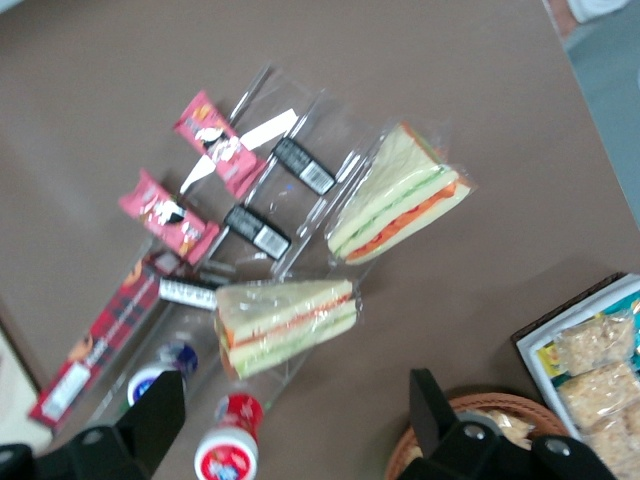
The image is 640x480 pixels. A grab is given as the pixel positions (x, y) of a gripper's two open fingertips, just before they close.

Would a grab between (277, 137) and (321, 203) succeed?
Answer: No

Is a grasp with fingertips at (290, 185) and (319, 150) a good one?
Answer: Yes

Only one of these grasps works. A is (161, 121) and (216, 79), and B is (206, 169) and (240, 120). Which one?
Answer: B

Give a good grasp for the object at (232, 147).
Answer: [[203, 164], [243, 128]]

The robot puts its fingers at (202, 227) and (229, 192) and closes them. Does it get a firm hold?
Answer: No

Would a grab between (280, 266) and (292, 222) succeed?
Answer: No

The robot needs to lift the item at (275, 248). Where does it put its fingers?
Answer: [[222, 220], [299, 230]]

